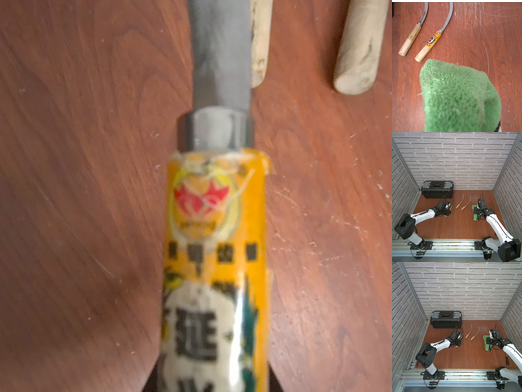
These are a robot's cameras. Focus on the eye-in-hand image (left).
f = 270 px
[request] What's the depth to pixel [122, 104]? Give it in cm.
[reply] approximately 15.1 centimeters
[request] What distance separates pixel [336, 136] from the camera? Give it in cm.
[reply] approximately 17.6 centimeters
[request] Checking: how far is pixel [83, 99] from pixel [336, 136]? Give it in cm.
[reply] approximately 15.5 centimeters
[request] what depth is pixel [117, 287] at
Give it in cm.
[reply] approximately 14.3 centimeters
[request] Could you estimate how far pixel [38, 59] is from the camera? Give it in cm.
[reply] approximately 14.5 centimeters
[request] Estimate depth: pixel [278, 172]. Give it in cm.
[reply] approximately 16.6 centimeters
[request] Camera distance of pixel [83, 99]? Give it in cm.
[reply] approximately 14.7 centimeters
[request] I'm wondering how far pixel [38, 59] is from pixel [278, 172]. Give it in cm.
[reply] approximately 14.2 centimeters
